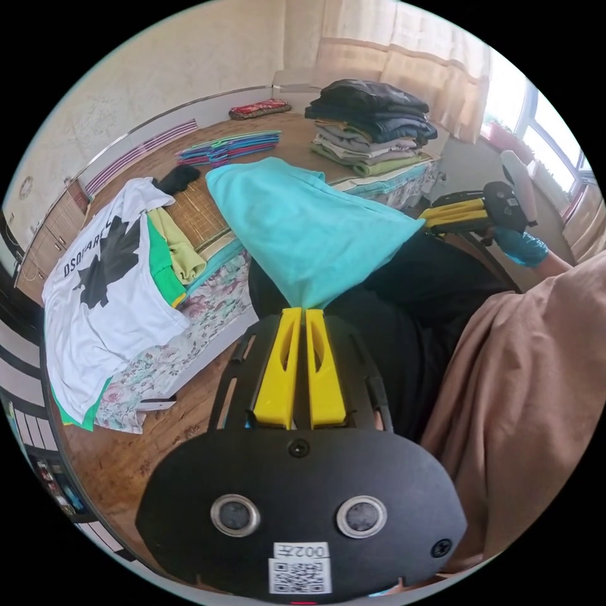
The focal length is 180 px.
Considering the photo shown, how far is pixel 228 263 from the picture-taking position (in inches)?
13.63

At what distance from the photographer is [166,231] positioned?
1.007 feet

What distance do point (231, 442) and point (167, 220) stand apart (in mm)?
514

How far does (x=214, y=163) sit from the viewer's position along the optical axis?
464 mm

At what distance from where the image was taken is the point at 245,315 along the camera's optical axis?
1.880 feet

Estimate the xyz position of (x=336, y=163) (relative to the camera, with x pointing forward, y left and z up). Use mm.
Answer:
(521, -109, 536)

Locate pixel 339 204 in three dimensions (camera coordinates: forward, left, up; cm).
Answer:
(33.1, -6.7, 21.7)

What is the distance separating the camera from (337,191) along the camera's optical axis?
1.218 ft

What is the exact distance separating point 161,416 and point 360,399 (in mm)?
1004

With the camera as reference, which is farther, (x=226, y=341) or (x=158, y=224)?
(x=226, y=341)

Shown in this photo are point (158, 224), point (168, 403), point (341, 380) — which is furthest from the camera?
point (168, 403)

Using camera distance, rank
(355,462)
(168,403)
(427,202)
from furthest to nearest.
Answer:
(427,202)
(168,403)
(355,462)

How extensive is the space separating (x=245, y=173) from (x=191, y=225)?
203 mm

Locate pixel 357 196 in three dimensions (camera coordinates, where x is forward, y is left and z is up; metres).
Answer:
(0.485, -0.160, 0.357)

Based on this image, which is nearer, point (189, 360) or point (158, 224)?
point (158, 224)

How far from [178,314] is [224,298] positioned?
15.4cm

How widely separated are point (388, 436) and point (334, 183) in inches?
22.54

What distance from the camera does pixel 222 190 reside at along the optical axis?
36.7 cm

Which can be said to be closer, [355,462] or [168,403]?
[355,462]

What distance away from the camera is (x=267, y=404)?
6.4 centimetres

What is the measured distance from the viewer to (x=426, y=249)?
0.247 meters

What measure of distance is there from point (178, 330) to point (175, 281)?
3.85 inches

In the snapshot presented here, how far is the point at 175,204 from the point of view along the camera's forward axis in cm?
39.7
